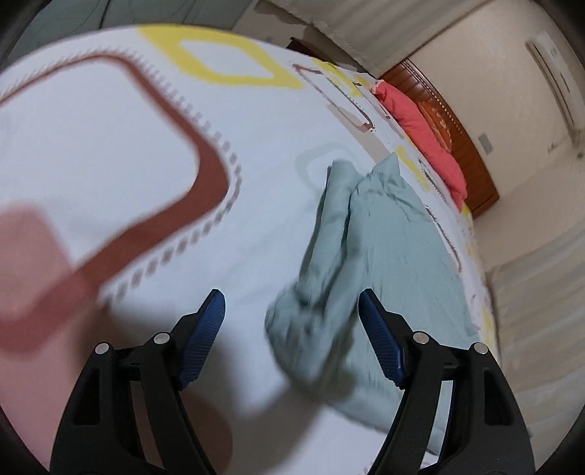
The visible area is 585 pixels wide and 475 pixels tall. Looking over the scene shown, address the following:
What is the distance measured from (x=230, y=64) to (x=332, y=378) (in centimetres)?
34.9

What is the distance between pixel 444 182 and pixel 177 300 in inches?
53.39

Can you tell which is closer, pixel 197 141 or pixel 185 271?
pixel 185 271

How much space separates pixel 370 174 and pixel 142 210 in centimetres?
22.4

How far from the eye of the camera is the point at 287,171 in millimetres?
200

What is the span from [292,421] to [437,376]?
10.2cm

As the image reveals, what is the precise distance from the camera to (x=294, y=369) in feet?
0.370

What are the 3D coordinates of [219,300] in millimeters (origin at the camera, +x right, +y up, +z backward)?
(-35, -31, -100)

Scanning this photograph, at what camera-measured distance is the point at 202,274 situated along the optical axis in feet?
0.382

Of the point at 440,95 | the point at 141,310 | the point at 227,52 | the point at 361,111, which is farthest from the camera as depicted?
the point at 440,95

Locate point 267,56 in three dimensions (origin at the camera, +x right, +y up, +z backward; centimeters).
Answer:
(-4.8, 34.4, -32.7)

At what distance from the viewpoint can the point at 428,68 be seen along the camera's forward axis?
42.21 inches

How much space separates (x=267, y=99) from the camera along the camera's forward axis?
0.238 metres

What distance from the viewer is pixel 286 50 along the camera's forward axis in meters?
0.439

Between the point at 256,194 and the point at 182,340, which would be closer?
the point at 182,340

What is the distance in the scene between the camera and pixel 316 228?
194mm

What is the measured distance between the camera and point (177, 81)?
15.7 centimetres
